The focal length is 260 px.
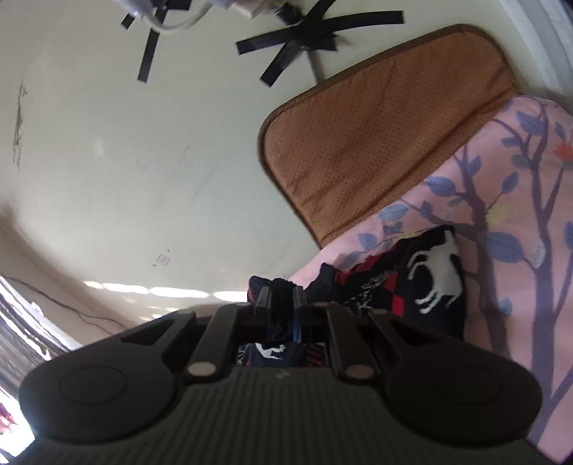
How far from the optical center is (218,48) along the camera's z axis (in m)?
0.250

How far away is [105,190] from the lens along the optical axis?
1.318 feet

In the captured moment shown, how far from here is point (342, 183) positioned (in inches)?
11.99

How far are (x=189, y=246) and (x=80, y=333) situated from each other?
2.240 feet

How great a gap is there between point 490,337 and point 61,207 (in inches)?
26.39

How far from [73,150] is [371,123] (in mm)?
453

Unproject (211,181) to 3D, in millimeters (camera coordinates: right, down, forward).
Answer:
(-104, -83, 383)

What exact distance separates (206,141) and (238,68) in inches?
4.34

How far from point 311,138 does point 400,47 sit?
0.481ft

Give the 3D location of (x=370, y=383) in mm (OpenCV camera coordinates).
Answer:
(20, 34, 54)

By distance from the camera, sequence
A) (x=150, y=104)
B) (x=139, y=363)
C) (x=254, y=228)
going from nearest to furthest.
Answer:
(x=139, y=363)
(x=150, y=104)
(x=254, y=228)

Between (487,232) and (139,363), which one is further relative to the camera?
(487,232)

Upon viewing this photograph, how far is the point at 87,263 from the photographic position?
53.5 cm

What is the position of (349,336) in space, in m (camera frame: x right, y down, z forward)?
(0.018, 0.027, 0.069)

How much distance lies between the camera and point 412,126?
25.2cm

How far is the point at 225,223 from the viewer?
42.9 cm

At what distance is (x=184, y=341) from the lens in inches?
2.80

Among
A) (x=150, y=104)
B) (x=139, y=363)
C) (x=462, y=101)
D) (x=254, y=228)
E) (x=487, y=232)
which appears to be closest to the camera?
(x=139, y=363)

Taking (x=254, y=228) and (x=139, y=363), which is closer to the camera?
(x=139, y=363)

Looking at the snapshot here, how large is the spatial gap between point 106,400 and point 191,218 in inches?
16.06

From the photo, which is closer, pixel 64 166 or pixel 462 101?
pixel 462 101

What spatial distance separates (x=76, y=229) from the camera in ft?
1.531

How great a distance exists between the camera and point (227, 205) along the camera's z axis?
0.408 meters
